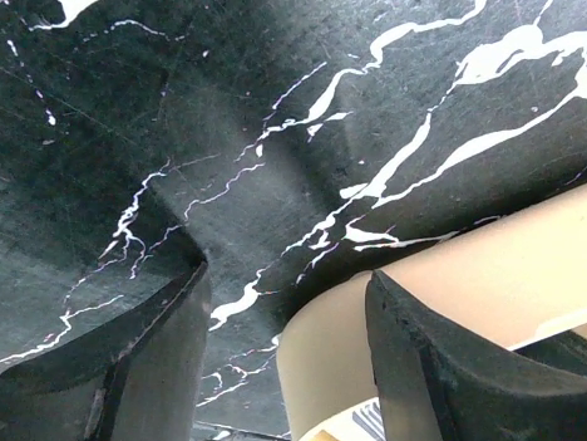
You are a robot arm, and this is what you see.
Query: How far off is the surface at [581, 65] from whoever took this picture, in cm? Format: JSON
Result: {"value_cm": 12.2}
Query: Guess how far the surface at [292, 215] is from the lens. Use cm. Format: JSON
Result: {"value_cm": 13.9}
Query: Which is closer: the surface at [69, 303], the surface at [585, 53]? Format: JSON
Result: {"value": "surface at [585, 53]"}
Query: Give the depth of the surface at [216, 83] relative to the camera. Use cm. Format: JSON
Result: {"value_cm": 10.1}
Query: distance camera the surface at [576, 347]
Use cm. Format: JSON
Result: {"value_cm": 15.7}
